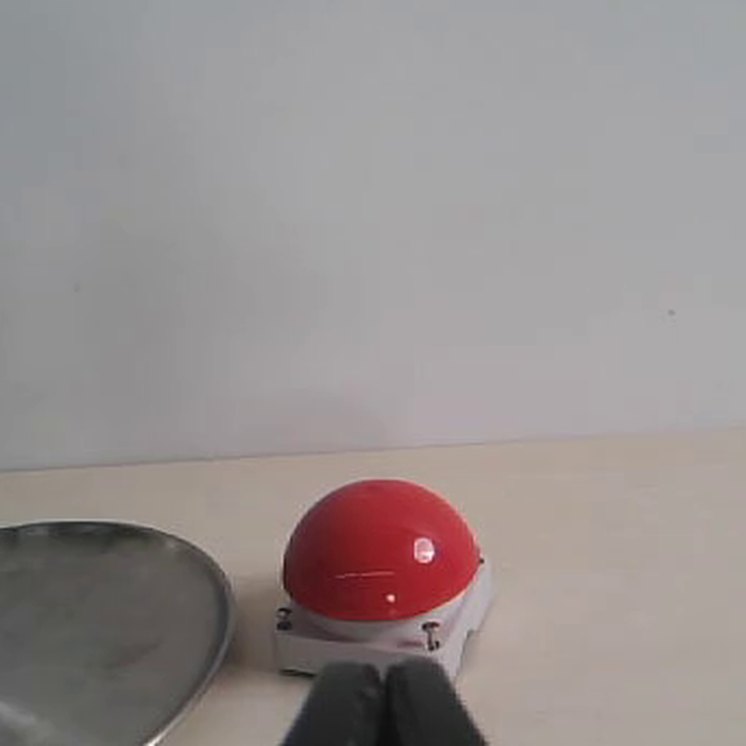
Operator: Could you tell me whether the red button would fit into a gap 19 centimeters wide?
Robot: yes
